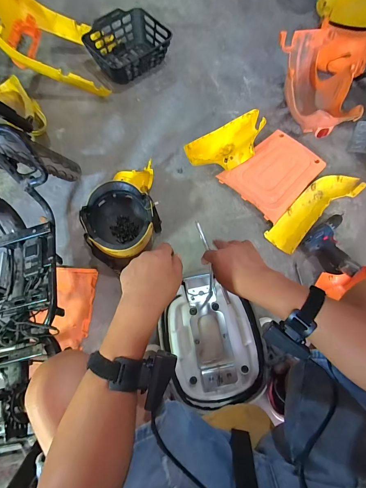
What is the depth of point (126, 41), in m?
1.113
